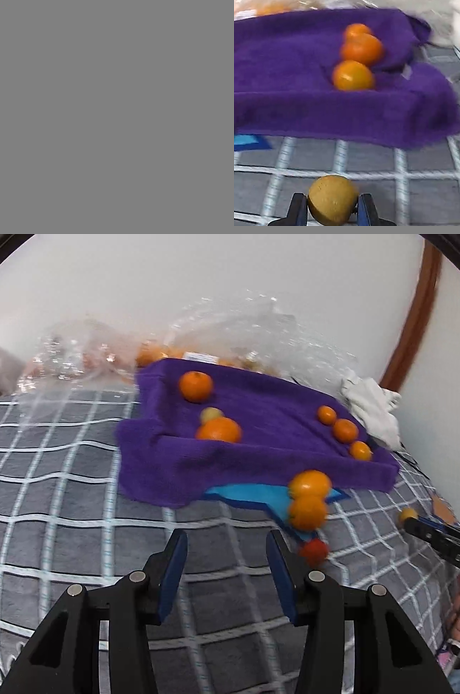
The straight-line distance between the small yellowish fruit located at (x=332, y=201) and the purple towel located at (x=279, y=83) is 16.5 centimeters.
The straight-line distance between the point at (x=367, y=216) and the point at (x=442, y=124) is 10.9 centimeters.
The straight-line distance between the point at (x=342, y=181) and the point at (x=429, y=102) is 8.7 centimeters.
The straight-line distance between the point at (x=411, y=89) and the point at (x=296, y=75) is 13.4 centimeters.
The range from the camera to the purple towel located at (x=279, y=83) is 24.5 centimeters.
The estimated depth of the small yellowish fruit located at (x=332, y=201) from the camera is 11.2 centimeters.
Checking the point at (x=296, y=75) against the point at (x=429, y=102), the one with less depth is the point at (x=429, y=102).
